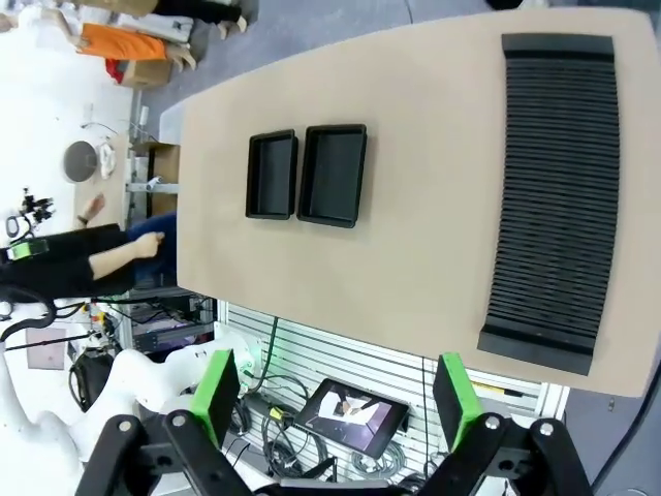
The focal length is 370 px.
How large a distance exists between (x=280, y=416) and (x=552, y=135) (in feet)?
3.158

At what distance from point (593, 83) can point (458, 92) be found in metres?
0.229

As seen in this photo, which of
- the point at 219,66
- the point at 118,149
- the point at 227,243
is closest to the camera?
the point at 227,243

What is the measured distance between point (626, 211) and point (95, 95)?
3725 millimetres

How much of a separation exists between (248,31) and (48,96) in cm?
193.5

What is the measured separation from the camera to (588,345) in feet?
1.408

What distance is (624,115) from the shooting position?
0.384 m

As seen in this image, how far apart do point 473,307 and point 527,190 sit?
0.204 metres

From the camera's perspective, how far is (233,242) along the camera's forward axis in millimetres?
914

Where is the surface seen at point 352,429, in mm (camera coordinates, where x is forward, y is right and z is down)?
(782, 51, 389)

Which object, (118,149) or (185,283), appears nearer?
(185,283)

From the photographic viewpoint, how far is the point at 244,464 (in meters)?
1.157

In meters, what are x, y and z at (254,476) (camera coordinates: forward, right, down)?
(1.129, -0.266, 0.767)

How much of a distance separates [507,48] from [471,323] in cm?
44.1

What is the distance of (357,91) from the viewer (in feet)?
2.190

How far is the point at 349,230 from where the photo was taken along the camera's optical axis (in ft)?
2.304

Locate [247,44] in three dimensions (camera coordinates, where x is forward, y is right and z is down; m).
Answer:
(2.090, -0.538, -1.387)

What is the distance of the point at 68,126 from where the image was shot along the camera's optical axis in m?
2.544

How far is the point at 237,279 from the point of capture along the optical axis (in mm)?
916

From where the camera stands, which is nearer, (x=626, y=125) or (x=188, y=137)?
(x=626, y=125)

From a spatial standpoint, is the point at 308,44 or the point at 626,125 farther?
the point at 308,44

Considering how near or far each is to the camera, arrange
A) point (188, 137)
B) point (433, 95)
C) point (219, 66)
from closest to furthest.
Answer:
point (433, 95) → point (188, 137) → point (219, 66)

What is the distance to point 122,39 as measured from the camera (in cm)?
199.8
